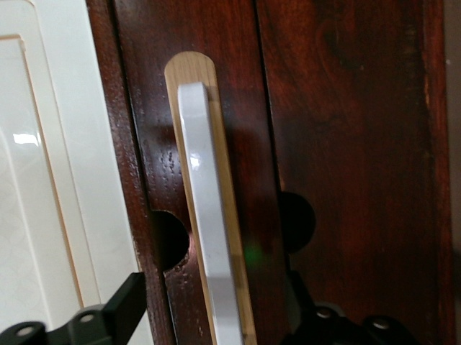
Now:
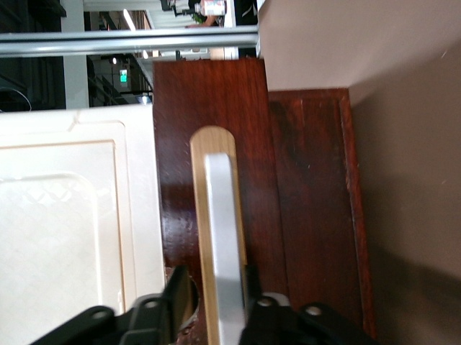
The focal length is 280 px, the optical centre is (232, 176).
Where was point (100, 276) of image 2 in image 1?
[36, 259]
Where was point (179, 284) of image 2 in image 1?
on the gripper
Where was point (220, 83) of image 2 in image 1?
out of view
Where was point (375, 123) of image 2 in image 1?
out of view
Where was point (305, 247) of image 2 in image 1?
[354, 202]
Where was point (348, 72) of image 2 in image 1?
out of view
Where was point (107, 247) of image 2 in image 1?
[40, 216]
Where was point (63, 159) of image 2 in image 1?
out of view
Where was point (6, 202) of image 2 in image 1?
out of view
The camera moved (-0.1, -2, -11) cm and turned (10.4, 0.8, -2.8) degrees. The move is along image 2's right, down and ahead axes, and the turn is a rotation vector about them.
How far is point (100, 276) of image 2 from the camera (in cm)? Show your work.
In image 1: (36, 259)
Lens distortion: small
Corrected for the turn = (36, 259) rotated by (-10.4, -0.8, 2.8) degrees = (10, 308)
Disparity in x = 10 − 100 = -90 px
Pixels from centre = 10 − 232 = -222 px
Depth = (focal length × move right − pixels from centre × move ahead) / disparity = (280 × (-0.1) − (-222) × (-11)) / (-90) = (-28 − 2442) / (-90) = -2470 / (-90) = 27.4 cm
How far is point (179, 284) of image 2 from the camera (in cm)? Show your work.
In image 1: it moves with the camera, so can't triangulate
Depth by eye ≈ 13.7 cm
